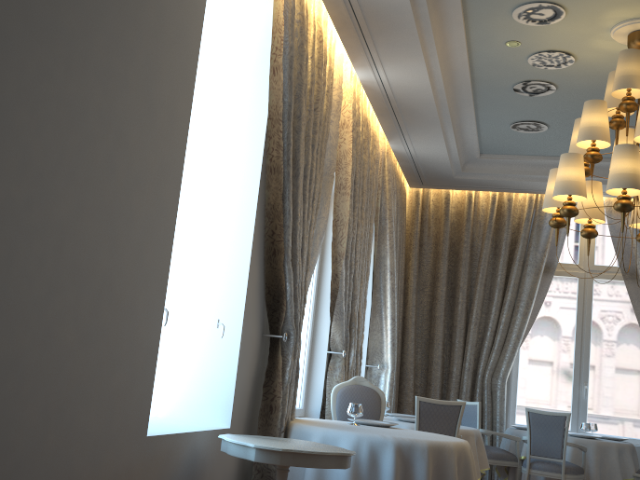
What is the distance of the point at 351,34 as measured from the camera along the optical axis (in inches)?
277

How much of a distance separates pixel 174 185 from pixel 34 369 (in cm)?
150

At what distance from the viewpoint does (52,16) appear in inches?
125

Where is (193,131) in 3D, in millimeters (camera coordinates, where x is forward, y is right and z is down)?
(6087, -941, -803)

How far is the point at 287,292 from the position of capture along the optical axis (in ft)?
20.1

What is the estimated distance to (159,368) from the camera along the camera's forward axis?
5805 millimetres

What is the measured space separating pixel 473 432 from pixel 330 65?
3.98 m

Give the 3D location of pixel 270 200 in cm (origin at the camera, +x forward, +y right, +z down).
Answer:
(600, -36, -29)

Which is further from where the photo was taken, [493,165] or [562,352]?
[562,352]

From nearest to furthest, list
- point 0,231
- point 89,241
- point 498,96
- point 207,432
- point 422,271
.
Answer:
point 0,231, point 89,241, point 207,432, point 498,96, point 422,271

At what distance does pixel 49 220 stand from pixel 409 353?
29.2 ft

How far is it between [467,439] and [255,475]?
10.6ft

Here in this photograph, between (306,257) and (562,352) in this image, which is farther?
(562,352)

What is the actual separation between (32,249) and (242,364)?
9.27 feet

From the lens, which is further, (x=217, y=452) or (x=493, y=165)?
(x=493, y=165)

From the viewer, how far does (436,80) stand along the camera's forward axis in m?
8.05

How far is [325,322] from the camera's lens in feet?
27.9

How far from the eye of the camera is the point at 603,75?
807 cm

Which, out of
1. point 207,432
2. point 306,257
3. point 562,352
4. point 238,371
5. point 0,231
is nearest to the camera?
point 0,231

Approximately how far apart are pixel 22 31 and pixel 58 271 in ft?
3.18

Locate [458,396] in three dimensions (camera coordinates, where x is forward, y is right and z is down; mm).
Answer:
(11483, 1901, 2148)

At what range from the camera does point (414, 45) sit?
7.12 metres

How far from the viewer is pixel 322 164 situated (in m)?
7.17
